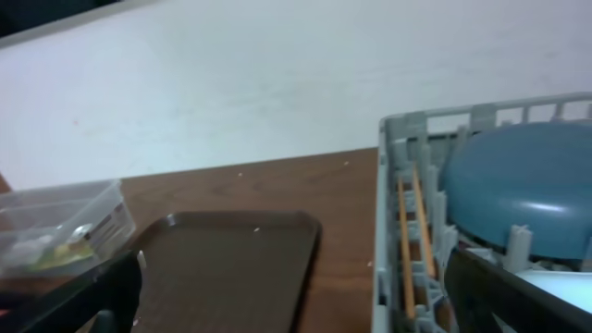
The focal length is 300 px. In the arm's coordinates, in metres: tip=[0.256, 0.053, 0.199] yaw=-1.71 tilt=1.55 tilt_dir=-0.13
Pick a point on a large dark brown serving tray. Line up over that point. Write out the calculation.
Large dark brown serving tray: pixel (228, 258)
Going straight down, the gripper lands: below the picture
Error right in the picture ≈ -0.144 m
Error up in the picture ≈ 0.246 m
Picture right, in the arm's axes = (cos(yaw), sin(yaw)) = (cos(-1.71), sin(-1.71)) = (-0.139, -0.990)
Picture up, in the arm's axes = (-sin(yaw), cos(yaw)) = (0.990, -0.139)
Move = error right · picture right + error up · picture up = -0.144 · (-0.139, -0.990) + 0.246 · (0.990, -0.139) = (0.264, 0.108) m
Goal = tip + move = (0.256, 0.053) + (0.264, 0.108) = (0.520, 0.161) m
Length of the move = √(0.264² + 0.108²) = 0.285 m
Already lined up (within 0.02 m)? 0.285 ≥ 0.02, so no
